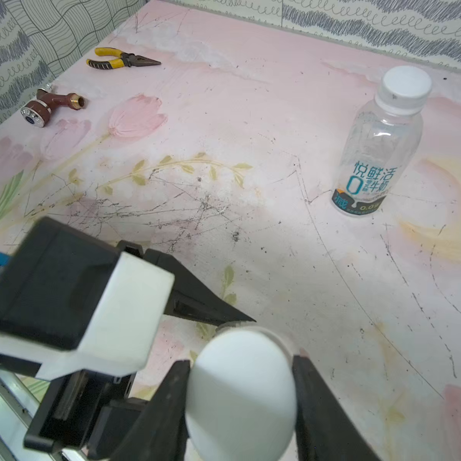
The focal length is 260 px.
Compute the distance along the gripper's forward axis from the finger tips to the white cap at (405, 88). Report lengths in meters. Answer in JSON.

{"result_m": 0.177}

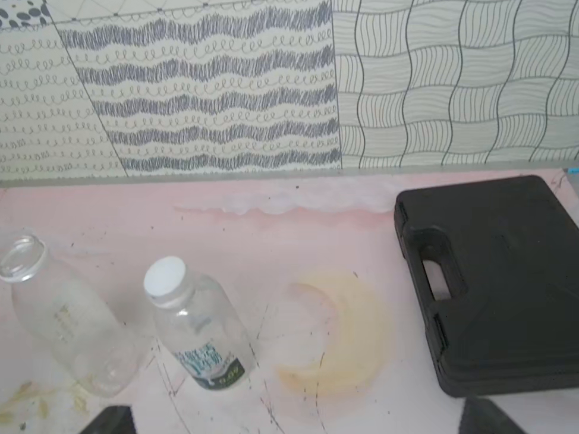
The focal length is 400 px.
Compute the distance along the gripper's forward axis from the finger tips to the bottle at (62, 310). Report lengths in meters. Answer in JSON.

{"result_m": 0.218}

